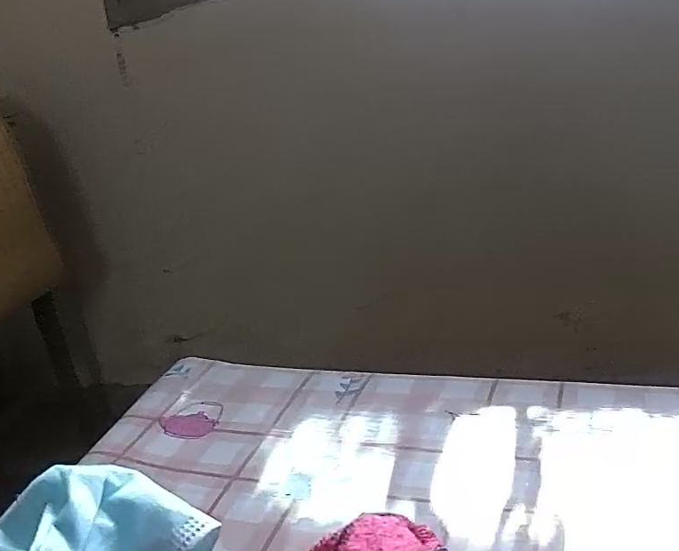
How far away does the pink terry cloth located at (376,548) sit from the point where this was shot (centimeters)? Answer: Its depth is about 11.5 cm.
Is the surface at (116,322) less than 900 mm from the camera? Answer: no
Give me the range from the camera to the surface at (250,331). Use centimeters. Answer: Looks like 134.0 cm.
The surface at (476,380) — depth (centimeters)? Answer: About 61.8 cm from the camera.
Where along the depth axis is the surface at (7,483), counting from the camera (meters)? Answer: 1.251 m.
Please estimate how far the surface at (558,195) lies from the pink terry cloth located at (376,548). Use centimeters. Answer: roughly 105.3 cm
